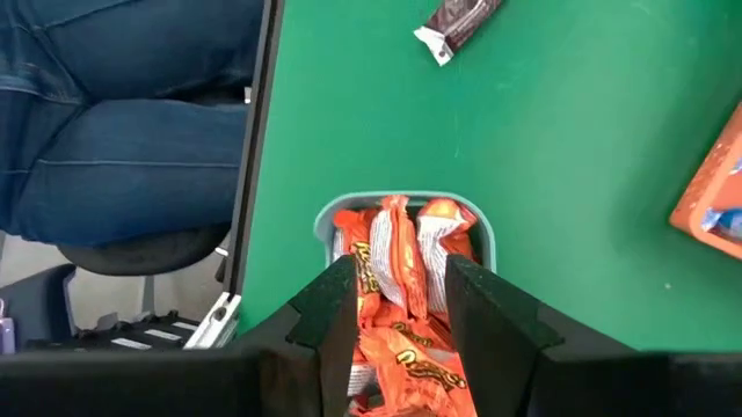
Question: For a loop over y counting up from 0 in top-left-origin pixel coordinates, which is reached first, the dark brown candy bar packet at (444, 29) or the orange candy packet at (398, 265)?
Answer: the dark brown candy bar packet

Question: If you pan a magnifier downward starting at the photo's top edge, which of the orange candy packet at (398, 265) or the dark brown candy bar packet at (444, 29) does it pass over first?
Answer: the dark brown candy bar packet

